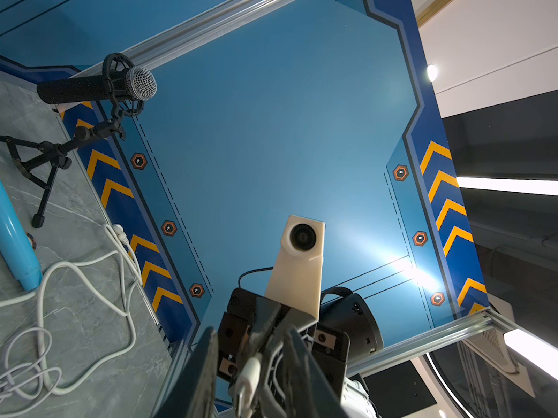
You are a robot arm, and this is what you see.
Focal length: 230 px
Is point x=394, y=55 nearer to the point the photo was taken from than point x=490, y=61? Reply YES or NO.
YES

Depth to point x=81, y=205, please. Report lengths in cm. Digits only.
48.2

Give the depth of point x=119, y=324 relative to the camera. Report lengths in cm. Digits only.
47.8

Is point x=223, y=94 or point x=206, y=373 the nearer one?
point x=206, y=373

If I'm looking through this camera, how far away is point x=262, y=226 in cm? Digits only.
68.1

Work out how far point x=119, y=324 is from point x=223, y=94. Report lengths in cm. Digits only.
57.6

